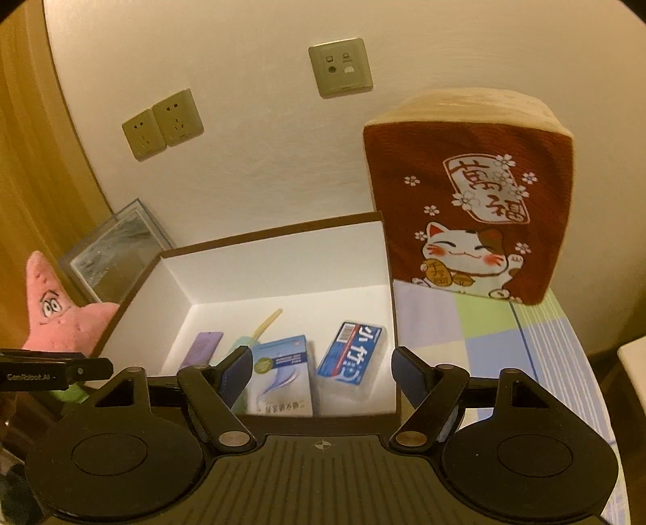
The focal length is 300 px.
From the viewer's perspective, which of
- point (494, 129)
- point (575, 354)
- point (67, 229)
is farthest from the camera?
point (67, 229)

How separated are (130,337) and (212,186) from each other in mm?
319

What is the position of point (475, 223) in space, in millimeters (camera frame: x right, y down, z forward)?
(170, -62, 301)

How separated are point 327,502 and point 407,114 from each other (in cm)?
32.9

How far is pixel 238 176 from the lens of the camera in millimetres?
515

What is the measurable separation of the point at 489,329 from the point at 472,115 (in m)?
0.240

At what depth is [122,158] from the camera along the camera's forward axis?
1.597ft

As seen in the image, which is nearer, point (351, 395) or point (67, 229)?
point (351, 395)

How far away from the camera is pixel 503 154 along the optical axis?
0.229 m

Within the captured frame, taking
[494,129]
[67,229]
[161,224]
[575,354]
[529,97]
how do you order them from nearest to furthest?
[494,129]
[575,354]
[529,97]
[67,229]
[161,224]

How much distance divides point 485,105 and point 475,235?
0.493 ft

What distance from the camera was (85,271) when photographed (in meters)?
0.446

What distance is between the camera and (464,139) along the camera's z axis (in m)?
0.243

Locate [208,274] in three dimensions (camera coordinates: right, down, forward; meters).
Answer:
(-0.173, -0.008, 0.436)

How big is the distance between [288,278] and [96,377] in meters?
0.286

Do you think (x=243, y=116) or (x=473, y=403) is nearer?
(x=473, y=403)

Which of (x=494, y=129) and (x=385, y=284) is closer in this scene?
(x=494, y=129)

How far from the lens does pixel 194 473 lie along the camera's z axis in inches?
1.73

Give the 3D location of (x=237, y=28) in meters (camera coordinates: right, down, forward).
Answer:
(-0.135, -0.398, 0.340)

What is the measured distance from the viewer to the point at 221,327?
0.433 metres

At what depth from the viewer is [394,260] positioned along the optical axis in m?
0.393

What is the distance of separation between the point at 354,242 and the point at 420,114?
174mm

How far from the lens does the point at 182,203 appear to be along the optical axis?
1.815 feet
